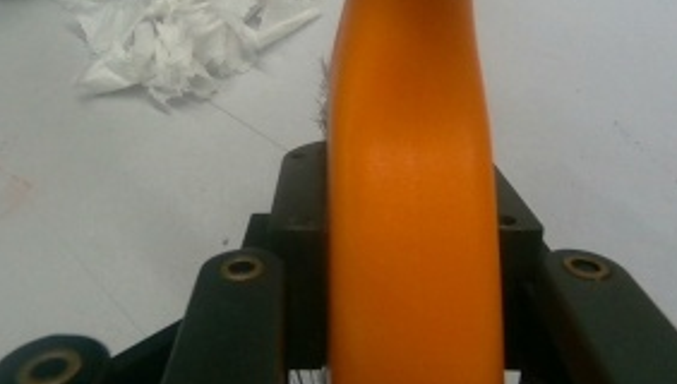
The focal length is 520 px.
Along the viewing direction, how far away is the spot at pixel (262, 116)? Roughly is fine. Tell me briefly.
About 10 inches from the camera.

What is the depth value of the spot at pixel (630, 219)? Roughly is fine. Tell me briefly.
Maybe 7 inches.

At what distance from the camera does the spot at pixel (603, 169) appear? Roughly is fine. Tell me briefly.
8 inches, roughly.

